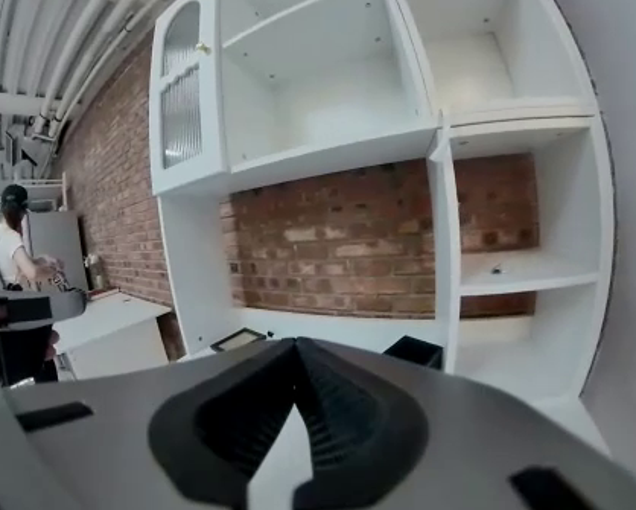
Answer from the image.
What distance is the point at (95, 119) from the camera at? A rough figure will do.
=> Approx. 131 centimeters.
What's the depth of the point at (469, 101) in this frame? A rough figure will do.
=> Approx. 44 centimeters.
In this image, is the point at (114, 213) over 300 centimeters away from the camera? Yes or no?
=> No.
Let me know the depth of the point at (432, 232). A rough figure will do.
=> Approx. 62 centimeters.
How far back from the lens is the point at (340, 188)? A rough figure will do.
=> Approx. 69 centimeters.
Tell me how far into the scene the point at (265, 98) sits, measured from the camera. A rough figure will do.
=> Approx. 57 centimeters.
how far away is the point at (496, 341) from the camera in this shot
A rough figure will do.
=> Approx. 53 centimeters.
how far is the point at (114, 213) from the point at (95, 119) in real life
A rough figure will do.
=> Approx. 106 centimeters.
